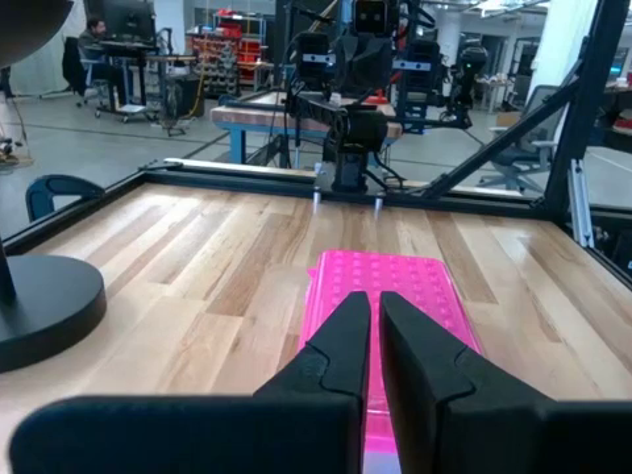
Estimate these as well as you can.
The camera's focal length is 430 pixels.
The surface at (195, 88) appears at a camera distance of 4.40 meters.
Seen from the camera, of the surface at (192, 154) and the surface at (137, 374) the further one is the surface at (192, 154).
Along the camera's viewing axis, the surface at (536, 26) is 3.65 meters out.
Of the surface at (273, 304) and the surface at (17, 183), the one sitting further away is the surface at (17, 183).
